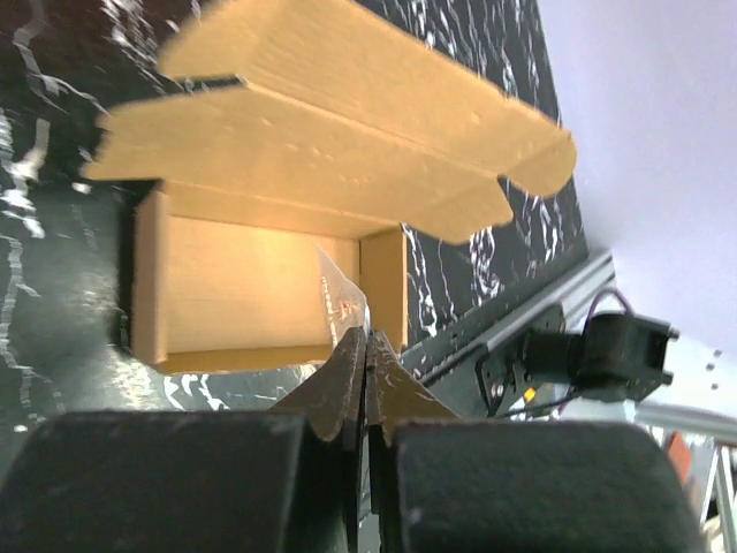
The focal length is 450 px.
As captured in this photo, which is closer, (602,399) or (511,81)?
(602,399)

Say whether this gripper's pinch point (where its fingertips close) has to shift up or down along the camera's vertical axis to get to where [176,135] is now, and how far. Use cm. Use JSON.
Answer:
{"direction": "up", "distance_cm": 8.1}

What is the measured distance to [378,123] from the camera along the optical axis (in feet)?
0.692

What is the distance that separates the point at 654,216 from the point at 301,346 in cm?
60.8

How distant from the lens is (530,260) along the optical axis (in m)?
0.574

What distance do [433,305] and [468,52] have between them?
0.967 ft

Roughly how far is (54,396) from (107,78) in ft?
0.608

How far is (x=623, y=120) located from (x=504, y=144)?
53.3cm

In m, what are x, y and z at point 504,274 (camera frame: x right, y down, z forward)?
(0.160, -0.007, 0.533)

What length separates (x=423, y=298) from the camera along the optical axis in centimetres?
43.7

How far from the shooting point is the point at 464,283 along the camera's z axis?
0.481 meters

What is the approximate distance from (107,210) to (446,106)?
7.90 inches

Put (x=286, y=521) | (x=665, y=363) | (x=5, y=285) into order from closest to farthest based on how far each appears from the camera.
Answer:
(x=286, y=521)
(x=5, y=285)
(x=665, y=363)

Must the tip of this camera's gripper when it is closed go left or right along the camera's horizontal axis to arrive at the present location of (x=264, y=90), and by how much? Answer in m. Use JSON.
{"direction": "left", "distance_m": 0.040}

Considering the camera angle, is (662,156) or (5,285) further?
(662,156)

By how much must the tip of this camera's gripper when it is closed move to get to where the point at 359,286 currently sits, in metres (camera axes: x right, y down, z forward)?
(-0.007, -0.015, 0.232)

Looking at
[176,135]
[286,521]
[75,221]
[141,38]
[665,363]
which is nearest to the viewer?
[286,521]

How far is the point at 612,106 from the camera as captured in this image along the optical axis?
2.163ft

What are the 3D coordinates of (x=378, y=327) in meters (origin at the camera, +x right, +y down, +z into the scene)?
(0.007, 0.038, 0.363)

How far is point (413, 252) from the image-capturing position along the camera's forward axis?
432 millimetres

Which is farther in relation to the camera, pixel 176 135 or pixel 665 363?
pixel 665 363

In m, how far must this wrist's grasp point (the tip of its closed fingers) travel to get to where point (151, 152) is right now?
0.131

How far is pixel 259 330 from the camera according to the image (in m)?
0.319

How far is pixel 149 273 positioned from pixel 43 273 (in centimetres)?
5.8

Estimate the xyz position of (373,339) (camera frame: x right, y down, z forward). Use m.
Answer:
(0.001, 0.017, 0.131)

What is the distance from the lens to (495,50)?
54.6 centimetres

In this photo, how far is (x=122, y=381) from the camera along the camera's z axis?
0.861 feet
